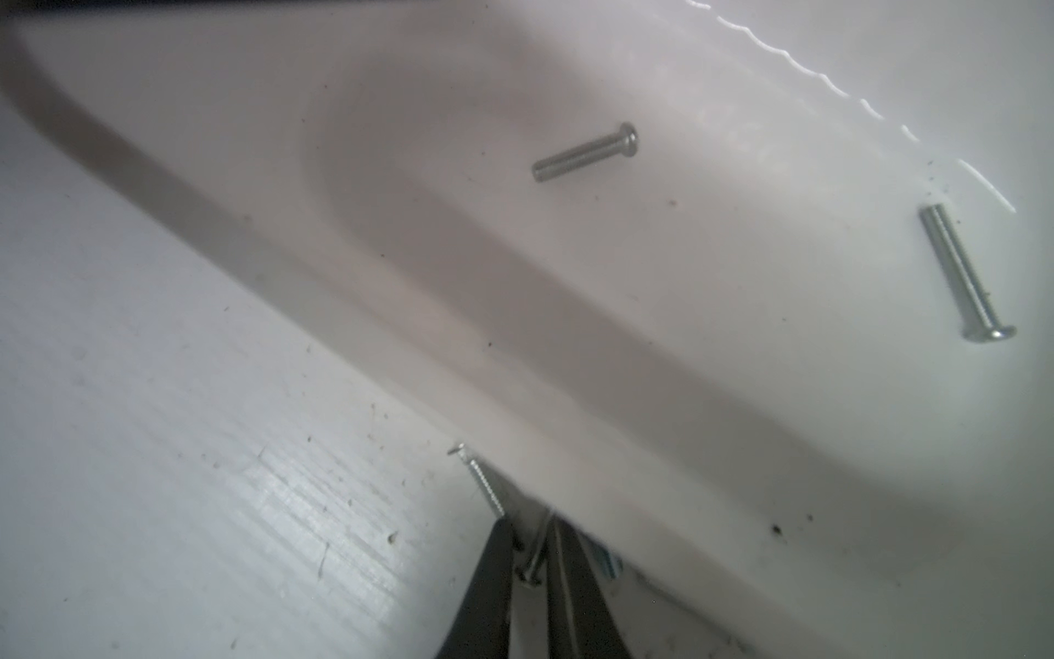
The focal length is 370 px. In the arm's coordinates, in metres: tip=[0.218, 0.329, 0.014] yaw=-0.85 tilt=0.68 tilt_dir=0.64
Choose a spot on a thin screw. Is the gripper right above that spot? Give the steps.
Thin screw: at (459, 449)
Where the gripper would land: (527, 530)
Offset right in the image ≈ -0.020 m
Offset up in the image ≈ 0.020 m
Image right, in the arm's axes = (cos(yaw), sin(yaw)) = (cos(-0.85), sin(-0.85)) = (0.660, -0.751)
Image up, in the arm's axes = (-sin(yaw), cos(yaw)) = (0.751, 0.660)
Move = offset right * image right + offset up * image up = -0.020 * (0.660, -0.751) + 0.020 * (0.751, 0.660) = (0.002, 0.028) m
Target = tip + move = (0.218, 0.329) + (0.002, 0.028) = (0.220, 0.357) m
Distance to move = sqrt(0.002^2 + 0.028^2) = 0.028 m
Lined up (within 0.02 m)? 0.028 >= 0.02, so no
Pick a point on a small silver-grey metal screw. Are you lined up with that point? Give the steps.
Small silver-grey metal screw: at (620, 143)
Where the gripper would land: (527, 530)
Offset right in the image ≈ 0.030 m
Offset up in the image ≈ 0.112 m
Image right, in the arm's axes = (cos(yaw), sin(yaw)) = (cos(-0.85), sin(-0.85)) = (0.660, -0.751)
Image up, in the arm's axes = (-sin(yaw), cos(yaw)) = (0.751, 0.660)
Move = offset right * image right + offset up * image up = 0.030 * (0.660, -0.751) + 0.112 * (0.751, 0.660) = (0.104, 0.051) m
Target = tip + move = (0.218, 0.329) + (0.104, 0.051) = (0.322, 0.380) m
Distance to move = sqrt(0.104^2 + 0.051^2) = 0.116 m
Lined up (within 0.02 m)? 0.116 >= 0.02, so no
